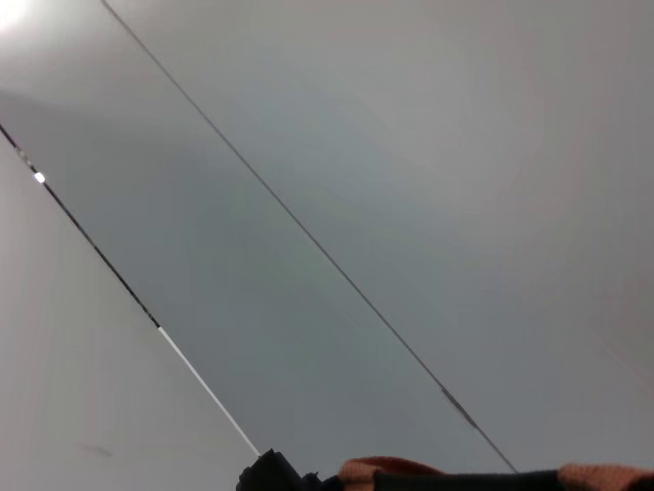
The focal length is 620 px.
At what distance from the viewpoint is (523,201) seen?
477mm

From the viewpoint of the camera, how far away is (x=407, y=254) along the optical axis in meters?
0.58

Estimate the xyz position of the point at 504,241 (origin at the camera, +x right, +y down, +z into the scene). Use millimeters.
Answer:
(138, -4, 503)

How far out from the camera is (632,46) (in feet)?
1.26

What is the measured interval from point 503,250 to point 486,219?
0.094ft

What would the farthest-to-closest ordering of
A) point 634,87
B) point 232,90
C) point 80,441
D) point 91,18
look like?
point 80,441
point 91,18
point 232,90
point 634,87

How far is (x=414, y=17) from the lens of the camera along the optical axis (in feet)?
1.55

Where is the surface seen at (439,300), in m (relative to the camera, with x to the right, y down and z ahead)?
(0.098, 0.049, 0.574)

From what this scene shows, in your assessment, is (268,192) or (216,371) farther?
(216,371)

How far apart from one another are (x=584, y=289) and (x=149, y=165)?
55.3 centimetres

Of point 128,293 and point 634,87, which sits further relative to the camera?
point 128,293

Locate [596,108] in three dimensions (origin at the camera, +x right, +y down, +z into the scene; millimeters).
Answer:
(174, -92, 415)

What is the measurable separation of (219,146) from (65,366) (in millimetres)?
421

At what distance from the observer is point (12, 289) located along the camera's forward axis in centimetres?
91.2

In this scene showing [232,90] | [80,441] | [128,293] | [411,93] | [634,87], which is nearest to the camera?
[634,87]

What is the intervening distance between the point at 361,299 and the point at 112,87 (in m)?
0.42

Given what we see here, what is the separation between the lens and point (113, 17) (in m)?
0.72

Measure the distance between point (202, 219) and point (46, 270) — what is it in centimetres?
33.1

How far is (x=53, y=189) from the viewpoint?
1.00 meters

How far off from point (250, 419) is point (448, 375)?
39.5cm

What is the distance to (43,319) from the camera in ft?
2.97

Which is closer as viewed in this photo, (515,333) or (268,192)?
(515,333)

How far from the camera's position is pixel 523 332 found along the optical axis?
0.53 metres
